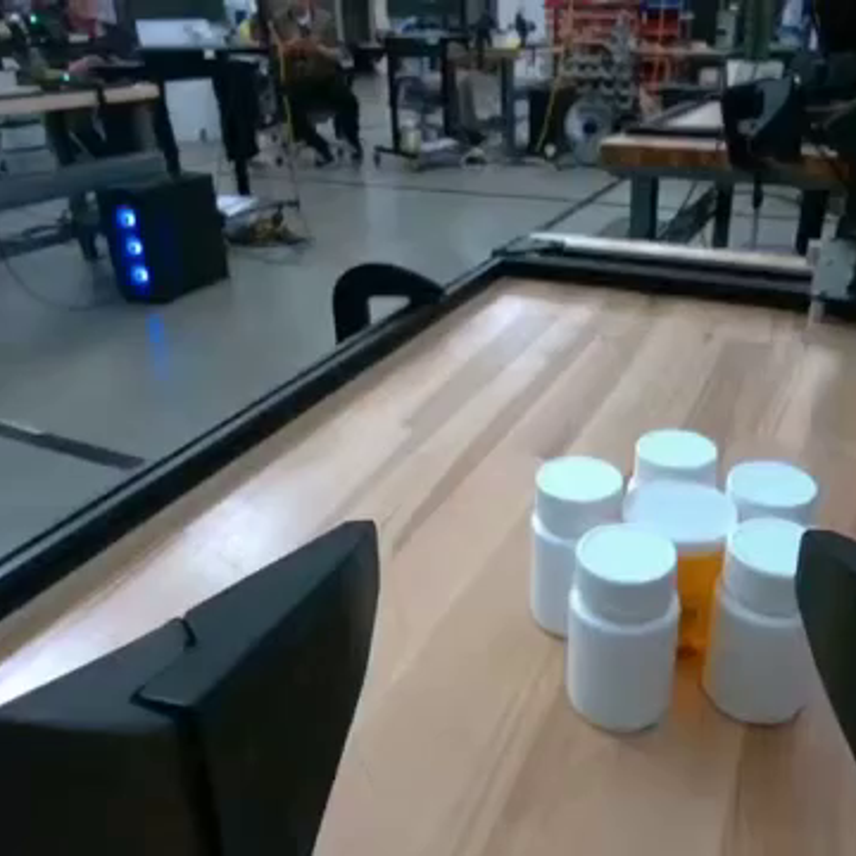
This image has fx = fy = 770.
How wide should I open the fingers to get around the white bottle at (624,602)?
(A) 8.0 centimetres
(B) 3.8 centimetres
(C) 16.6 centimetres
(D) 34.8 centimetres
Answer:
B
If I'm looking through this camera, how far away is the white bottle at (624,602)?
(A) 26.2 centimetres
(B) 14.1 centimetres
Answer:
A
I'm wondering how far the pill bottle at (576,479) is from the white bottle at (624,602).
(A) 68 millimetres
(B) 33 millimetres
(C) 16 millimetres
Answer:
A
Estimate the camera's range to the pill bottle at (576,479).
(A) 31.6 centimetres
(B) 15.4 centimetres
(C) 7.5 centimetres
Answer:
A
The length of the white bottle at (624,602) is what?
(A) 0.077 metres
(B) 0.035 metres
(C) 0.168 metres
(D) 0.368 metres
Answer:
A
